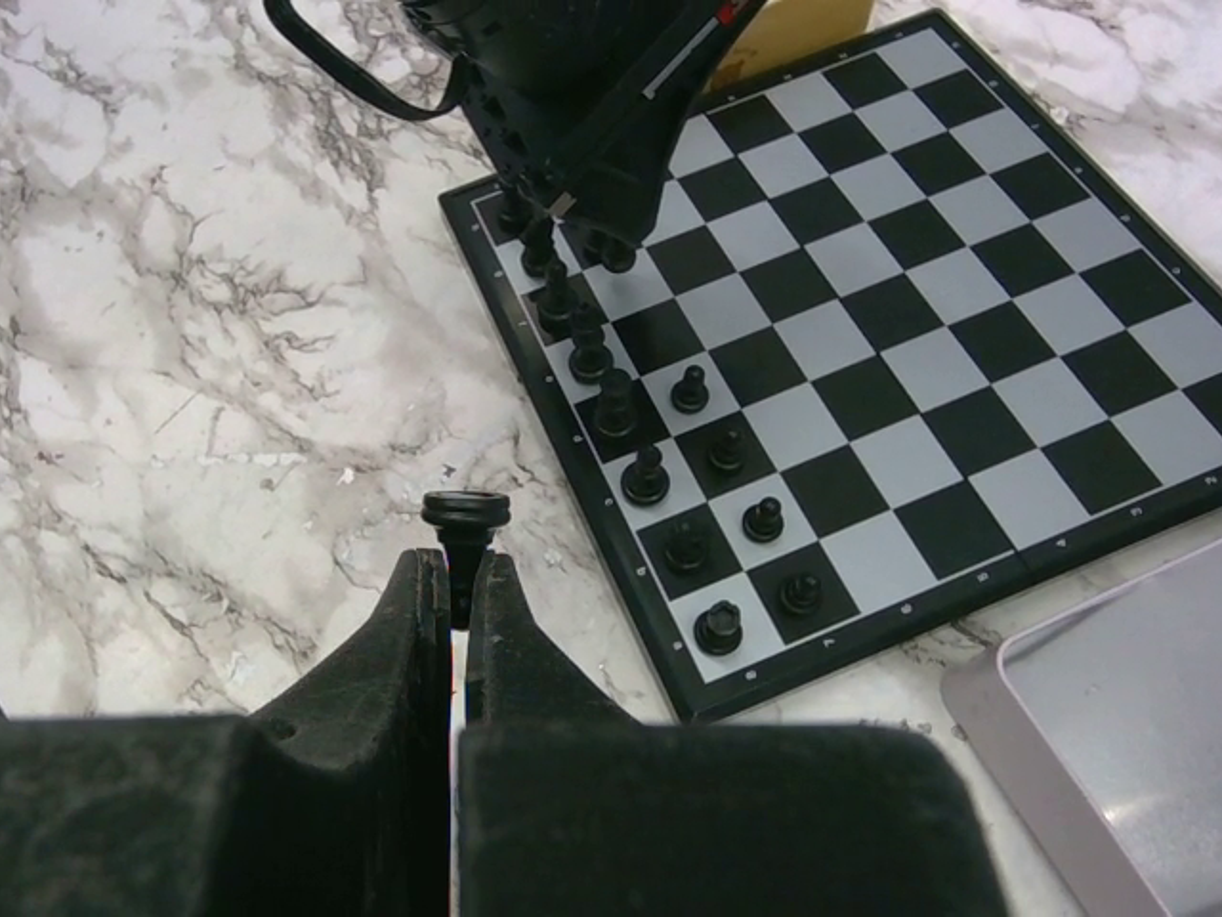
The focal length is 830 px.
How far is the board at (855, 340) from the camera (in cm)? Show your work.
True size: about 28.1 cm
Edge pixels: (562, 465), (1143, 218)
Size in the image = sqrt((1143 - 562)^2 + (465 - 218)^2) = 631 px
Depth = focal length * true size / size in the image = 830 * 28.1 / 631 = 37.0 cm
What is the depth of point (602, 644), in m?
0.331
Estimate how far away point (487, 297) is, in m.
0.391
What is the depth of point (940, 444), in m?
0.330
